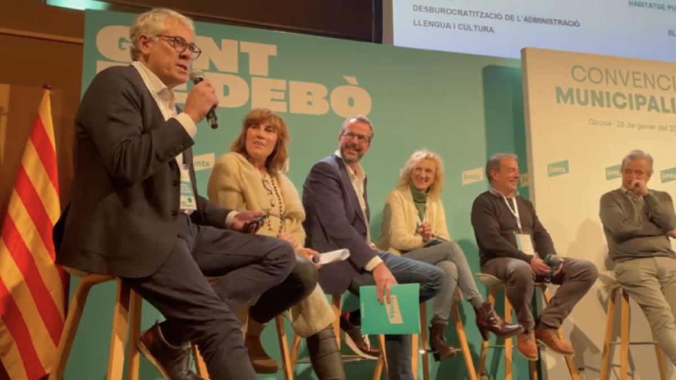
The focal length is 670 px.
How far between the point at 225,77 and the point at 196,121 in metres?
1.93

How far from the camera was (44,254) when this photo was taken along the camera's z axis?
315 cm

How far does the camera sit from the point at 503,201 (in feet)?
11.9

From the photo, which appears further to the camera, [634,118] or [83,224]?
[634,118]

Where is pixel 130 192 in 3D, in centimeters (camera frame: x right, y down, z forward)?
(-54, 1, 175)

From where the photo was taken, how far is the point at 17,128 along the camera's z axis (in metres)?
3.50

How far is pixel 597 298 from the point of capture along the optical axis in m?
3.88

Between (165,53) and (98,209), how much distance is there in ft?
1.64

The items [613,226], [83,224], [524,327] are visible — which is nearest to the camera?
[83,224]

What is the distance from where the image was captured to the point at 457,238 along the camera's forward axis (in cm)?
391

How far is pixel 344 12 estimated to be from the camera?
4543 millimetres

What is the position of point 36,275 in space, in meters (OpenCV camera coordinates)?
(-1.40, 0.39, 3.11)

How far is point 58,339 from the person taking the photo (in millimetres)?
3113

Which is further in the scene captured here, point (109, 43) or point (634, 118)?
point (634, 118)

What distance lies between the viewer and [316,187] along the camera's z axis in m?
3.04

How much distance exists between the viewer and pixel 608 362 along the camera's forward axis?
3572mm

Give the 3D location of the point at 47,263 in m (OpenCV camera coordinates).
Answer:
(-1.37, 0.34, 3.14)

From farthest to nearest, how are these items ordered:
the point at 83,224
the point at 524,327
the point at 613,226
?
the point at 613,226
the point at 524,327
the point at 83,224

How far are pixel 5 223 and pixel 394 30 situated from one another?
2417 mm

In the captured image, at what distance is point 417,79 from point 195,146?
4.60 ft

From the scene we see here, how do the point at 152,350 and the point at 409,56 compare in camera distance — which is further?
the point at 409,56

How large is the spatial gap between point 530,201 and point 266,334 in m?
1.64

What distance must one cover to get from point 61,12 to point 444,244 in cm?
247
